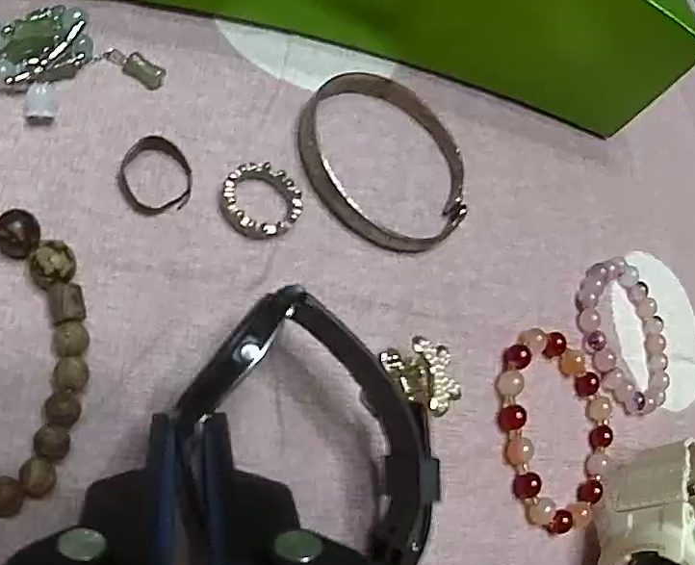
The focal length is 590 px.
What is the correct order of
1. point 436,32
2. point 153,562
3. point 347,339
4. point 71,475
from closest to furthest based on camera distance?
point 153,562
point 71,475
point 347,339
point 436,32

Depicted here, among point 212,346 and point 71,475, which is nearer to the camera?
point 71,475

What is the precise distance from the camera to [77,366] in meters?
0.12

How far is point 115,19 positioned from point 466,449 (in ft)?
0.56

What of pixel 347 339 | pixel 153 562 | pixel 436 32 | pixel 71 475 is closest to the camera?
pixel 153 562

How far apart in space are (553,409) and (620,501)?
0.128 feet

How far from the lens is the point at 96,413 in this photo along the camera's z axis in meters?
0.12

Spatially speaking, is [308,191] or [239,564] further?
[308,191]

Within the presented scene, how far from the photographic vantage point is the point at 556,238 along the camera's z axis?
8.55 inches

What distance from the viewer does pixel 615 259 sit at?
0.22 metres

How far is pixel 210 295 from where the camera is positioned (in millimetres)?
146

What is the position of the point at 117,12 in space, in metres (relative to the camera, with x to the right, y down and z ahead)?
(-0.070, -0.089, 0.167)

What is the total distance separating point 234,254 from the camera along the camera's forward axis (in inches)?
6.02

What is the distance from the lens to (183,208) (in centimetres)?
15.1

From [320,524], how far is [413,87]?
0.15m

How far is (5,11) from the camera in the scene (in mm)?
149

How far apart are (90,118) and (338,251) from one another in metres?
0.08

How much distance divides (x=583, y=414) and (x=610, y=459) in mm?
20

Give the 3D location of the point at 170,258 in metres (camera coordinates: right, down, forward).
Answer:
(-0.044, -0.006, 0.144)

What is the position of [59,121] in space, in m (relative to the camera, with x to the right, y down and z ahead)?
(-0.077, -0.045, 0.144)

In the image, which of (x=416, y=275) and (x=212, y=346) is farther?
(x=416, y=275)

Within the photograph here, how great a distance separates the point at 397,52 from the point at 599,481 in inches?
6.50

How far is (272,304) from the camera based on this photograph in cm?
13.3
